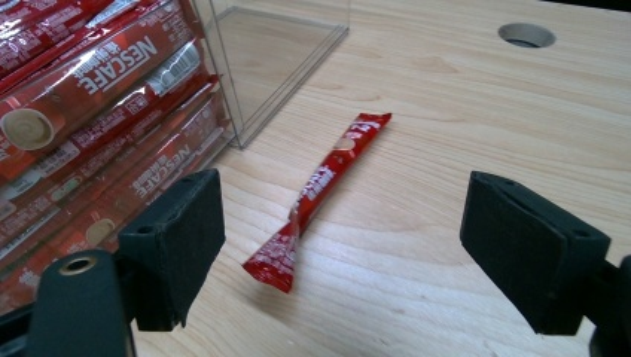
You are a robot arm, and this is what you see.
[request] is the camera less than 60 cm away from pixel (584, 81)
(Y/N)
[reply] Y
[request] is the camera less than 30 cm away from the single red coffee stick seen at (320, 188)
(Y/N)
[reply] Y
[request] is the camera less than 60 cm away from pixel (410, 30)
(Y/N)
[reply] Y
